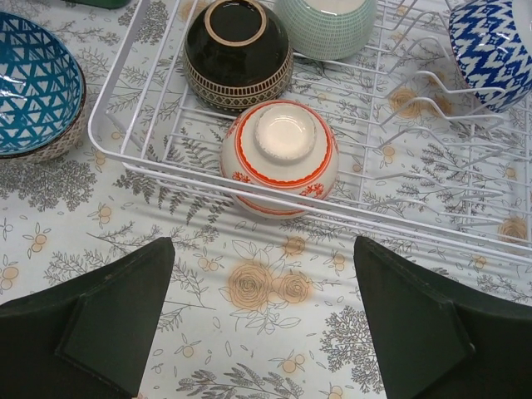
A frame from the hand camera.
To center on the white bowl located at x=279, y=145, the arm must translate right.
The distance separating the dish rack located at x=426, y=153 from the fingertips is two hundred seventy-seven millimetres.
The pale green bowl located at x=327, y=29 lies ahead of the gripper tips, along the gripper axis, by two hundred fifty millimetres.
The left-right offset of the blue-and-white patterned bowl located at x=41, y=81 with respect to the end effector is two hundred five millimetres left.
